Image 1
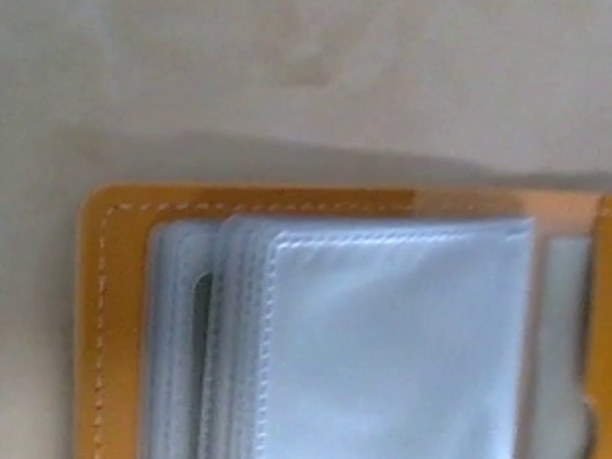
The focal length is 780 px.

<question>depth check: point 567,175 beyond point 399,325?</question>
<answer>yes</answer>
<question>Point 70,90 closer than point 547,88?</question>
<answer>yes</answer>
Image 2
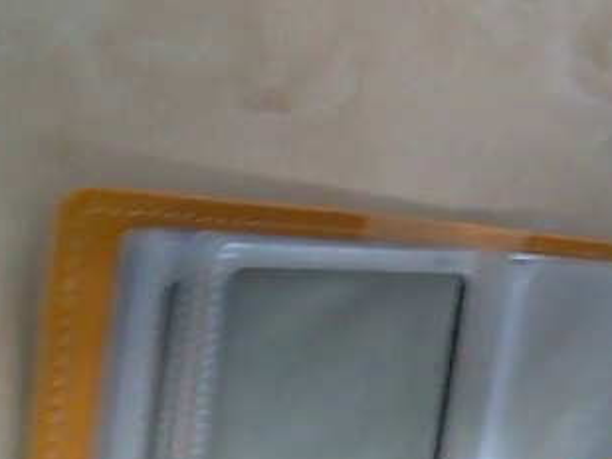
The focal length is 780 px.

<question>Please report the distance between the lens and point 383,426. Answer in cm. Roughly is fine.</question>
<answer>15 cm</answer>
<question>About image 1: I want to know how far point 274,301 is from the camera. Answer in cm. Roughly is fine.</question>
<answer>12 cm</answer>
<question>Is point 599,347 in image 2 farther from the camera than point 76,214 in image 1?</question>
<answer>yes</answer>
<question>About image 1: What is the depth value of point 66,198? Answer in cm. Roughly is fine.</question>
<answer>12 cm</answer>
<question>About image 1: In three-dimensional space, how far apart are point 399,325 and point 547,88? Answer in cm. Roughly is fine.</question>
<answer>6 cm</answer>
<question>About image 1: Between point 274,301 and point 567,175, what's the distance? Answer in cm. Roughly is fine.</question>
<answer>7 cm</answer>
